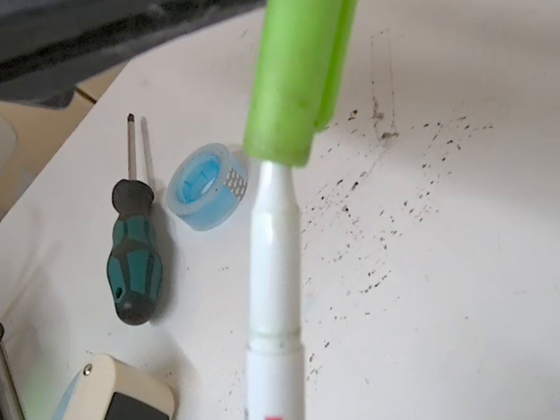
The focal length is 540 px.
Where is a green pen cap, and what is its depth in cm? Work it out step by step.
Position in the image: (306, 36)
Edges: (267, 2), (353, 19)
Span in pixels = √((353 - 267)² + (19 - 2)²) = 88 px
Real span ≈ 1.4 cm
Depth = focal length · real span / span in pixels = 540 · 1.4 / 88 = 8.6 cm
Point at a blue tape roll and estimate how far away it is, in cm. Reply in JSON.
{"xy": [207, 185], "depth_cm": 35.2}
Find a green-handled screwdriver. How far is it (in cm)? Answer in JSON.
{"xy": [135, 251], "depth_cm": 31.9}
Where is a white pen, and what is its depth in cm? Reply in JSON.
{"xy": [277, 369], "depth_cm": 8.3}
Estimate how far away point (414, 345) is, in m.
0.22
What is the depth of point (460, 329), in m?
0.21
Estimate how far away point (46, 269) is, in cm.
42.6
